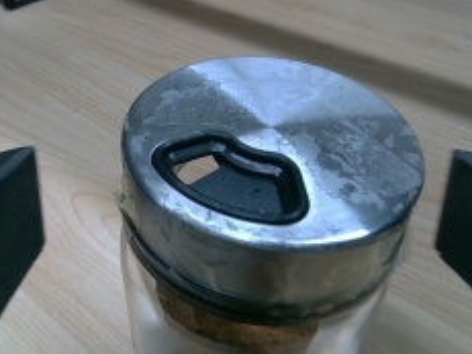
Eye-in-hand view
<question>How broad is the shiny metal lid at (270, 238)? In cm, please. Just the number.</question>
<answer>4.7</answer>
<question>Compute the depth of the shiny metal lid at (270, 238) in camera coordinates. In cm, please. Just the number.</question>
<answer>6.3</answer>
